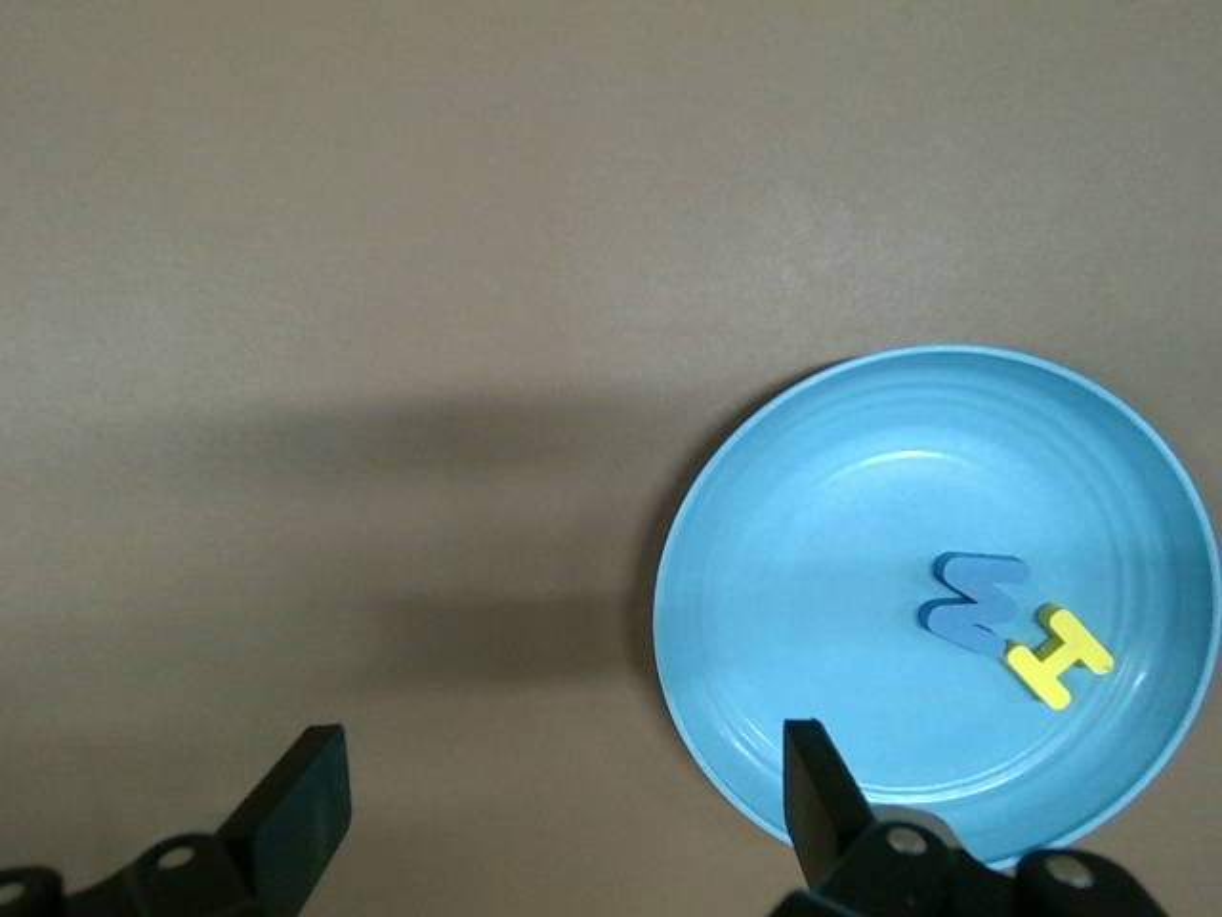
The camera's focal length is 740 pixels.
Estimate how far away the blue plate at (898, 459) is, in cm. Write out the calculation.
Actual size ≈ 17.5 cm
Edge pixels: (913, 808), (971, 347)
Size in the image = √((971 - 913)² + (808 - 347)²) = 465 px
Depth = focal length · actual size / size in the image = 740 · 17.5 / 465 = 27.8 cm
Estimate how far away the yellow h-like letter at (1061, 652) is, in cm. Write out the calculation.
Actual size ≈ 3.0 cm
Edge pixels: (1028, 686), (1086, 628)
Size in the image = √((1086 - 1028)² + (686 - 628)²) = 82 px
Depth = focal length · actual size / size in the image = 740 · 3.0 / 82 = 27.1 cm
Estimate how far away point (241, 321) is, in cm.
28.4
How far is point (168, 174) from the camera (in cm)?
27.8
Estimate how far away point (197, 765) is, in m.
0.308
